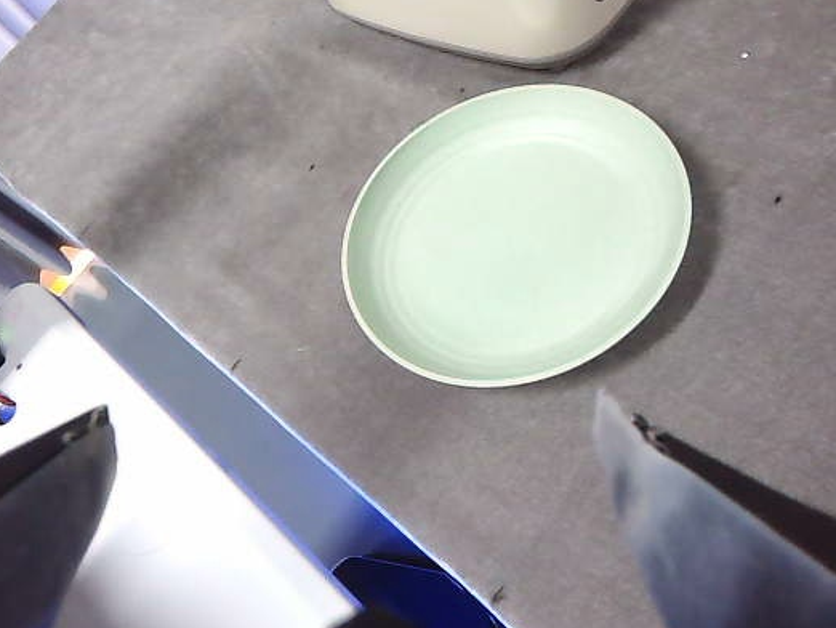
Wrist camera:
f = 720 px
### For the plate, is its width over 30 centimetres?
no

